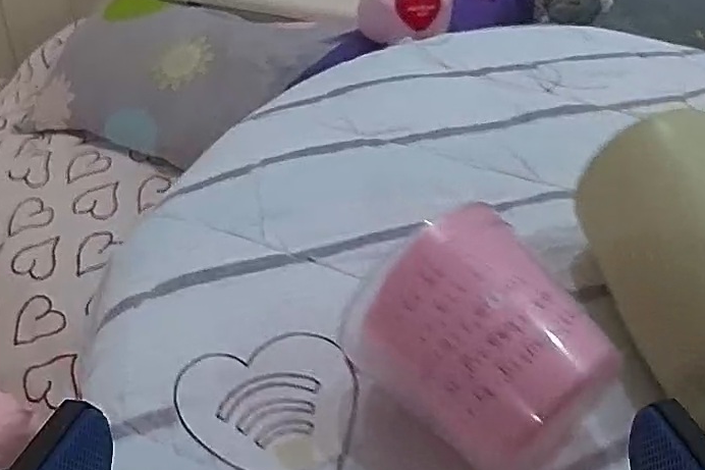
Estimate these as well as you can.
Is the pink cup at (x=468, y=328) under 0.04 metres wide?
No.
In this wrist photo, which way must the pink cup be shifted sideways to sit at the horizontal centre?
left
